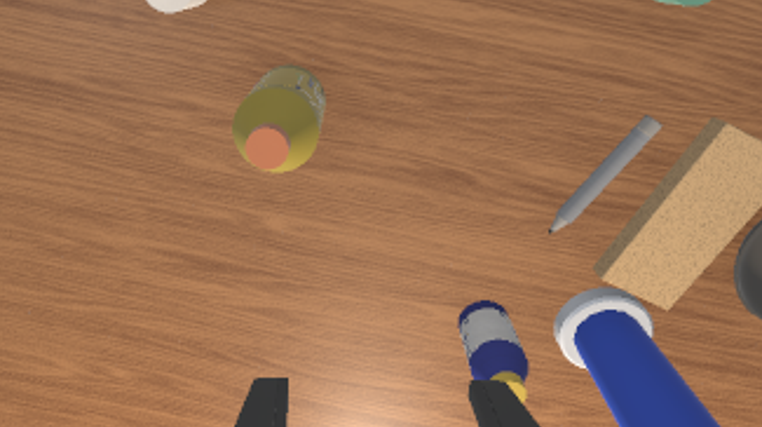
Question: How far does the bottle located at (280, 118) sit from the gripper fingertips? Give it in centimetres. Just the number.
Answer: 30.8

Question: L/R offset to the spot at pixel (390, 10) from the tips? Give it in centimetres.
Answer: 5.4 right

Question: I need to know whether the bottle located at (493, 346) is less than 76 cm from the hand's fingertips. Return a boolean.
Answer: True

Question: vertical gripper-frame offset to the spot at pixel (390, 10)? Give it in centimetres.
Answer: 4.4 up

